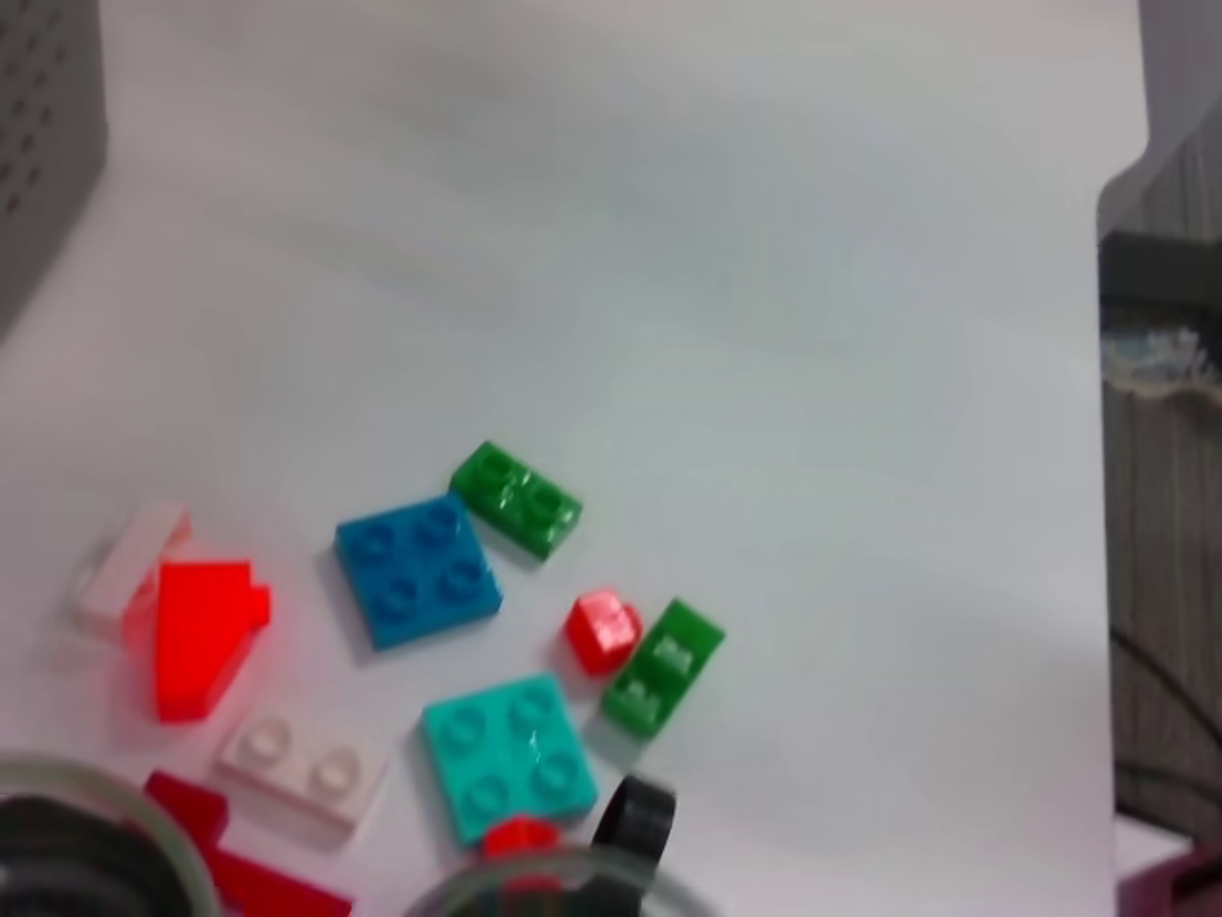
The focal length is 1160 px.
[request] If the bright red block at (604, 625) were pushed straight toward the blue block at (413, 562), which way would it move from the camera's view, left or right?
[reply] Left.
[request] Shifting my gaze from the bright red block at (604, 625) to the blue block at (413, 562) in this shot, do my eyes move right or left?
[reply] Left.
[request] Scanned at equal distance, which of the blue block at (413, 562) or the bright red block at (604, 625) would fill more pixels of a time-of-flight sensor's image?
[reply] The blue block.
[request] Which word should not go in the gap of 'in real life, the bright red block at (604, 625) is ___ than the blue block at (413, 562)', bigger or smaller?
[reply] Bigger.
